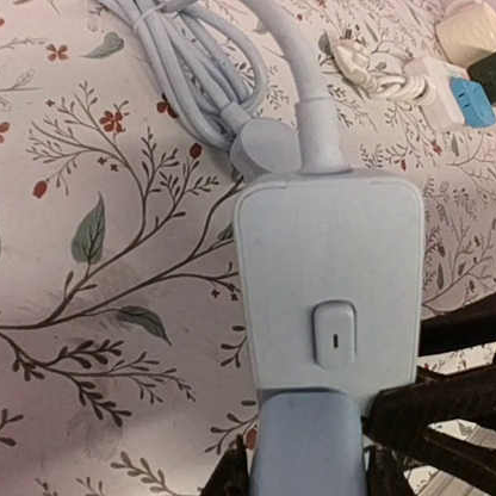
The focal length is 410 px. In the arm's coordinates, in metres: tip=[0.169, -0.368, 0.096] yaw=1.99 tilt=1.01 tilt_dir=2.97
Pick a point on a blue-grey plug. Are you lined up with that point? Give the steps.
Blue-grey plug: at (304, 464)
Where the gripper would land, going straight down: (169, 435)
Error right in the image ≈ -0.012 m, ignoring height (the point only appears right of the landing spot because of the viewpoint)
Error up in the image ≈ 0.003 m
Image right, in the arm's axes = (cos(yaw), sin(yaw)) = (cos(1.99), sin(1.99)) = (-0.407, 0.913)
Image up, in the arm's axes = (-sin(yaw), cos(yaw)) = (-0.913, -0.407)
Move = error right · image right + error up · image up = -0.012 · (-0.407, 0.913) + 0.003 · (-0.913, -0.407) = (0.002, -0.012) m
Target = tip + move = (0.169, -0.368) + (0.002, -0.012) = (0.171, -0.380) m
Length of the move = √(0.002² + (-0.012)²) = 0.012 m
Lined up (within 0.02 m)? 0.012 < 0.02, so yes
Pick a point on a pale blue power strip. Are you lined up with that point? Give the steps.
Pale blue power strip: at (327, 267)
Where the gripper would land, going straight down: (169, 435)
Error right in the image ≈ -0.010 m, ignoring height (the point only appears right of the landing spot because of the viewpoint)
Error up in the image ≈ 0.047 m
Image right, in the arm's axes = (cos(yaw), sin(yaw)) = (cos(1.99), sin(1.99)) = (-0.407, 0.913)
Image up, in the arm's axes = (-sin(yaw), cos(yaw)) = (-0.913, -0.407)
Move = error right · image right + error up · image up = -0.010 · (-0.407, 0.913) + 0.047 · (-0.913, -0.407) = (-0.039, -0.028) m
Target = tip + move = (0.169, -0.368) + (-0.039, -0.028) = (0.130, -0.396) m
Length of the move = √((-0.039)² + (-0.028)²) = 0.048 m
Lined up (within 0.02 m)? 0.048 ≥ 0.02, so no
